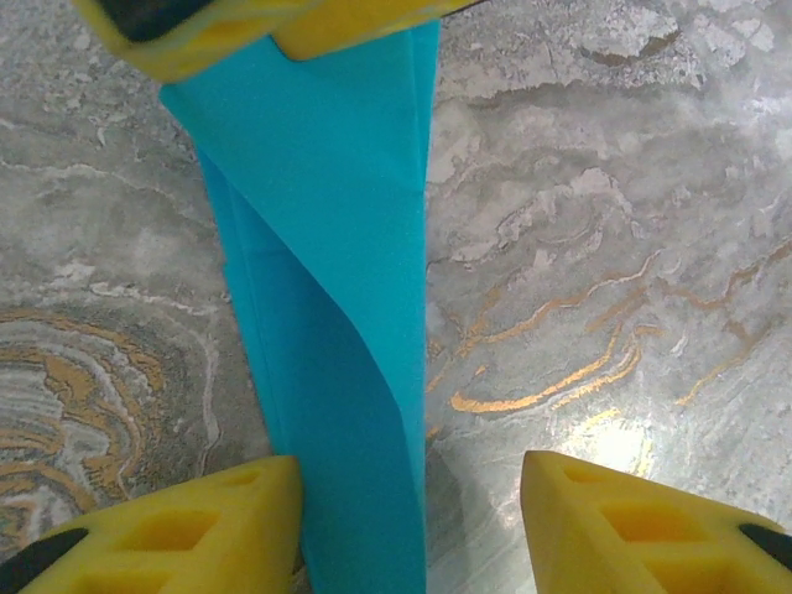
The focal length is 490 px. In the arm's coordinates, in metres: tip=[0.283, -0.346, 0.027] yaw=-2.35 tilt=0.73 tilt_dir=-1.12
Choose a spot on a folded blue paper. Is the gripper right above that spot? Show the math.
Folded blue paper: at (334, 309)
Going straight down, the gripper lands at: (402, 477)
Gap right in the picture ≈ -0.015 m
Gap up in the picture ≈ 0.033 m
Picture right, in the arm's axes = (cos(yaw), sin(yaw)) = (cos(-2.35), sin(-2.35)) = (-0.703, -0.711)
Picture up, in the arm's axes = (-sin(yaw), cos(yaw)) = (0.711, -0.703)
Move = gap right * picture right + gap up * picture up = -0.015 * (-0.703, -0.711) + 0.033 * (0.711, -0.703) = (0.034, -0.013) m
New position = tip + move = (0.283, -0.346) + (0.034, -0.013) = (0.317, -0.359) m
Length of the move = sqrt(0.034^2 + (-0.013)^2) = 0.036 m
Lined up (within 0.02 m)? 0.036 >= 0.02, so no
